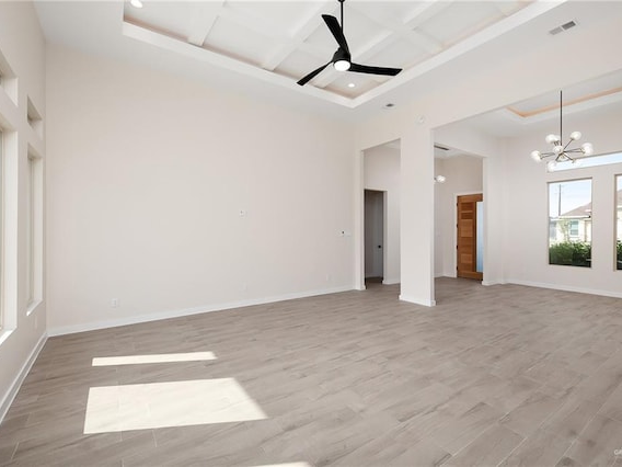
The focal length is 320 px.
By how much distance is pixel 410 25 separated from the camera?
12.8 feet

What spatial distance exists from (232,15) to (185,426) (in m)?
4.26

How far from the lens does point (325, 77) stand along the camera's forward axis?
526 cm

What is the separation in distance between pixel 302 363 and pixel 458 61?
438 cm

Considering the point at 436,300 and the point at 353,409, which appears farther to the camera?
the point at 436,300

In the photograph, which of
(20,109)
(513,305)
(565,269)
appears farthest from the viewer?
(565,269)

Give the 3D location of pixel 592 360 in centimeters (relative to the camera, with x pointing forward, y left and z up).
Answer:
(302, -283, -127)

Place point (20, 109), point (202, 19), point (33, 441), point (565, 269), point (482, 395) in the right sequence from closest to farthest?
point (33, 441) → point (482, 395) → point (20, 109) → point (202, 19) → point (565, 269)

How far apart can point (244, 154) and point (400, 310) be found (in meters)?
3.76

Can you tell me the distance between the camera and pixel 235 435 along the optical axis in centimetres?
204

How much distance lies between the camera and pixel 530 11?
11.1 ft

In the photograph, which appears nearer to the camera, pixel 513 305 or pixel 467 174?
pixel 513 305

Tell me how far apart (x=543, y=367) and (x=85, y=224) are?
553 cm

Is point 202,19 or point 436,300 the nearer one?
point 202,19

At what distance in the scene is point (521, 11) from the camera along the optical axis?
3445 millimetres

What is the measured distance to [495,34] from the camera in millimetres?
3695

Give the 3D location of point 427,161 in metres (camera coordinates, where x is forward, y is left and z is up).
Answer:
(5.39, -2.03, 1.24)

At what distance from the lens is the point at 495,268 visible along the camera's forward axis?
25.1 feet

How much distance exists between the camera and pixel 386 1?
141 inches

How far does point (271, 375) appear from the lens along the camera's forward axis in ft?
9.48

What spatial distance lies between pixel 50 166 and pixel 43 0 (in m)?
1.78

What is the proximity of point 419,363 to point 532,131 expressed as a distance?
6.87 meters

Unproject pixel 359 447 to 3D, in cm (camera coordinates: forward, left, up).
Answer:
(188, -30, -128)
